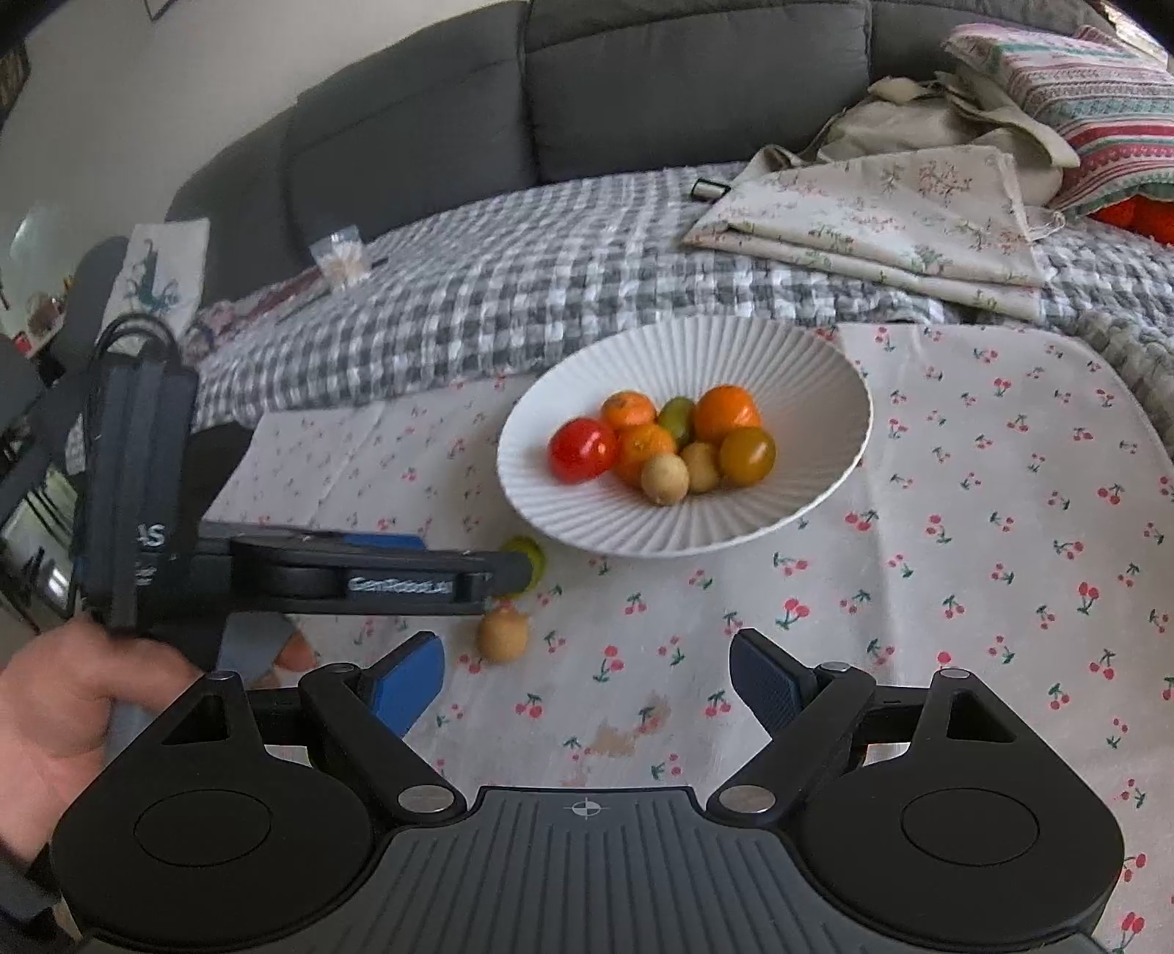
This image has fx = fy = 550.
The estimated width of the pale fruit seen at [666, 475] is 25 mm.
By my estimate, the white ribbed bowl seen at [808, 392] is 302 mm from the camera.
Going straight from the pale fruit seen at [666, 475] to the white ribbed bowl seen at [808, 392] covers 108 mm.
